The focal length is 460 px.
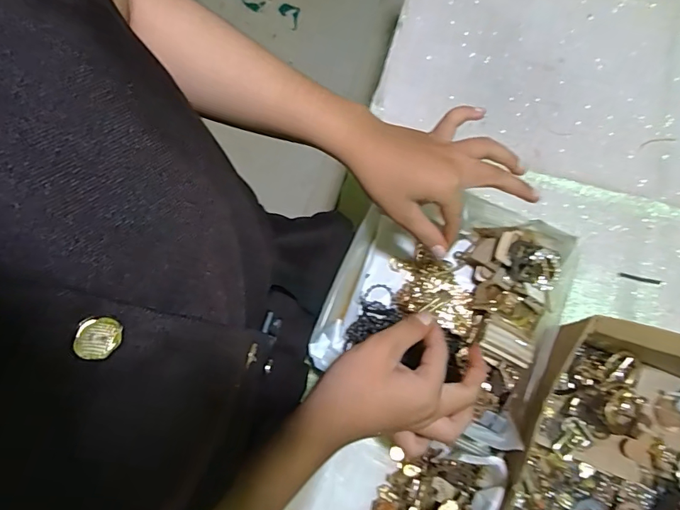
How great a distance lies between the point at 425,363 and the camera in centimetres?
31.4

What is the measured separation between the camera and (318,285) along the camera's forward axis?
0.41 metres

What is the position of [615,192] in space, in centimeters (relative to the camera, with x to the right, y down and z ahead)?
(29.9, -6.8, 48.3)

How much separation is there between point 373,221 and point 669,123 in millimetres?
359

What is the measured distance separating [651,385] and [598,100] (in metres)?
0.31

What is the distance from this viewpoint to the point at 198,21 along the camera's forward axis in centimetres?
33.1

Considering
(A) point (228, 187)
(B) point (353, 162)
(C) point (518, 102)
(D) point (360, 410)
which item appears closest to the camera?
(A) point (228, 187)

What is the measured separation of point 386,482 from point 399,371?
183 mm

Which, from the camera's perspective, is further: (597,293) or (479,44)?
(479,44)

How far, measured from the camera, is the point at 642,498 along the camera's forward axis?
0.39m

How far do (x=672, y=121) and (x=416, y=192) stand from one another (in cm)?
36.3

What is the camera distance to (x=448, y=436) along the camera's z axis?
326mm

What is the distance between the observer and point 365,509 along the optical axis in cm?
42.5

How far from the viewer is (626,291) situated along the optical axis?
0.45 m

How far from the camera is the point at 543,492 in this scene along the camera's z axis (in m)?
0.40

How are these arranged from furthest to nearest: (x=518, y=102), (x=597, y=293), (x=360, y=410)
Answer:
1. (x=518, y=102)
2. (x=597, y=293)
3. (x=360, y=410)

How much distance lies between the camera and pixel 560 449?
0.41 meters

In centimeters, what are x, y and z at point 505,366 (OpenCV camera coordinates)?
(14.7, 9.9, 40.1)

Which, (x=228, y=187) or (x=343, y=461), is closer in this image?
(x=228, y=187)

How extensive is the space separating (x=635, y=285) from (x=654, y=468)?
17.2cm

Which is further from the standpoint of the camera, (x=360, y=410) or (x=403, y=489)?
(x=403, y=489)

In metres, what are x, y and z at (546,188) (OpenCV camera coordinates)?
(0.224, -0.072, 0.487)

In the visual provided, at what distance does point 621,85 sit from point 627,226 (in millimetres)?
173
